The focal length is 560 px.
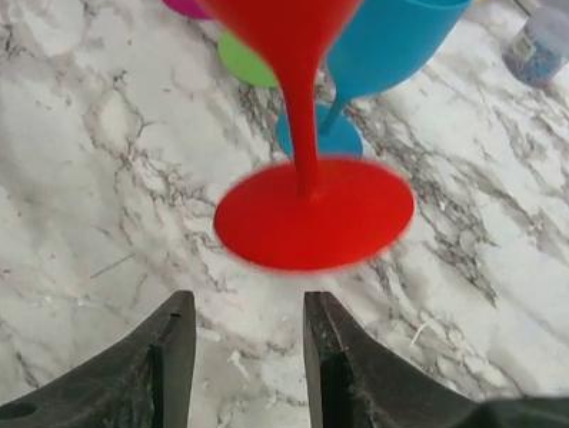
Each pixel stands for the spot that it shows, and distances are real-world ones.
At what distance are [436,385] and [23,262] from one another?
1.023 feet

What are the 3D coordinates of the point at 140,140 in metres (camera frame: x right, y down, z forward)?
(-0.104, -0.053, 0.410)

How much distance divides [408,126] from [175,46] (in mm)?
213

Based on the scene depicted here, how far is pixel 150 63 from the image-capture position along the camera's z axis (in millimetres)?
451

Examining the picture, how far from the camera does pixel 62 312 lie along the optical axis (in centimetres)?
33.0

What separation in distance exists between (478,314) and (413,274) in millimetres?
57

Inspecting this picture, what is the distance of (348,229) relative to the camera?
0.195 metres

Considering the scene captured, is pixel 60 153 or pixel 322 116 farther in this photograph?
pixel 322 116

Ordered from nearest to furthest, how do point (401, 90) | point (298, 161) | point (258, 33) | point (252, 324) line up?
point (258, 33)
point (298, 161)
point (252, 324)
point (401, 90)

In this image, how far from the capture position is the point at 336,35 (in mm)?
162

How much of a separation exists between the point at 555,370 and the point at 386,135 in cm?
22.8

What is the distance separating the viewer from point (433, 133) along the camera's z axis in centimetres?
50.9

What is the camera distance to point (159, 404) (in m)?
0.100

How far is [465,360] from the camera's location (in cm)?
39.7

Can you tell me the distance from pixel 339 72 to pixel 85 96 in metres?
0.188

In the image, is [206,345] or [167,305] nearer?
[167,305]

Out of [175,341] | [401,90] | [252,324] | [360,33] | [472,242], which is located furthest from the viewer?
[401,90]

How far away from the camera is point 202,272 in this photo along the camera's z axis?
37.1 cm

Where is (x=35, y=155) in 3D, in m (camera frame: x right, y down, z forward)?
(-0.169, -0.040, 0.378)

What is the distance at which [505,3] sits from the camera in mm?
666

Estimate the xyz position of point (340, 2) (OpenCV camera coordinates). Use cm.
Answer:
(1.5, -5.6, 15.0)

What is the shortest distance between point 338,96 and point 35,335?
0.253 m

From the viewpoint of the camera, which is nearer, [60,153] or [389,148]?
[60,153]
